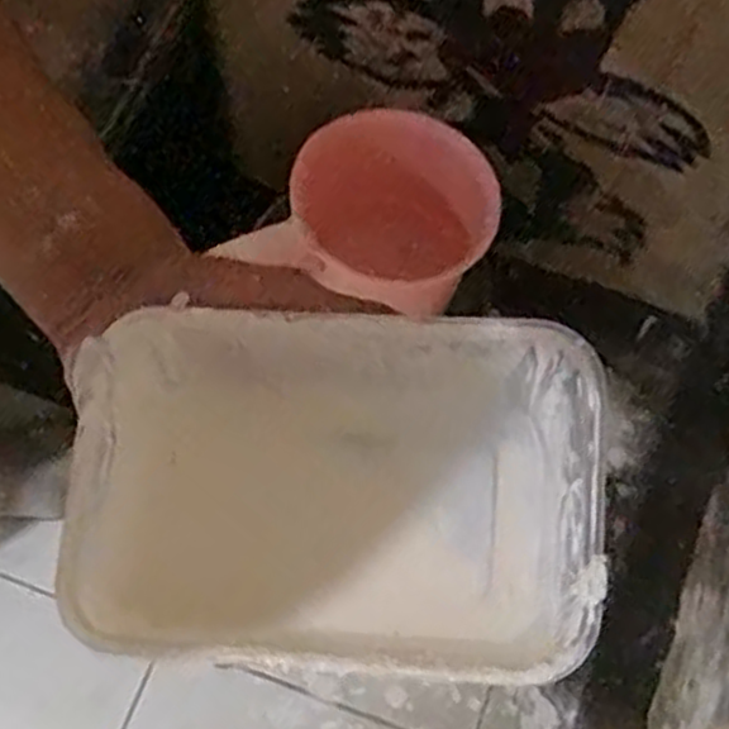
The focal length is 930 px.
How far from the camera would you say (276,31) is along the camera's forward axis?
730 millimetres

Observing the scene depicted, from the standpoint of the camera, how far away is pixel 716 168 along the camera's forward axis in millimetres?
721

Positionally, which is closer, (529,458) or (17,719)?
(529,458)

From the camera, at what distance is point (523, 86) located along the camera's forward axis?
722 millimetres

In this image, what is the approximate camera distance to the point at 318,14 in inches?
28.26

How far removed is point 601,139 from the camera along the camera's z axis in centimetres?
74.2

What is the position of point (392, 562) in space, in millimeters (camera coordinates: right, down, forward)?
(11, 75, 338)

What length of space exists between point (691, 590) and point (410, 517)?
1.117ft

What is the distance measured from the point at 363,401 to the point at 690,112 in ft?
1.519

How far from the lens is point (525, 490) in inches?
13.26

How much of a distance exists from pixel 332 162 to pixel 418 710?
47.8 centimetres

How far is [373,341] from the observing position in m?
0.320

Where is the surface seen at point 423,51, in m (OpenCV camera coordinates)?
(0.042, -0.224, 0.722)

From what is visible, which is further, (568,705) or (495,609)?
(568,705)

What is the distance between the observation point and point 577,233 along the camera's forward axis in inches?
32.70

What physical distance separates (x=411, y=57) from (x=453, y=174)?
130 mm

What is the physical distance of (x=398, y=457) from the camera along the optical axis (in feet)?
1.113

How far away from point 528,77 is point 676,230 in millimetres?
184

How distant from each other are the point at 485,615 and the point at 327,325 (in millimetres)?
116

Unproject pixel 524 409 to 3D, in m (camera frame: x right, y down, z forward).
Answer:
(0.057, 0.018, 0.332)
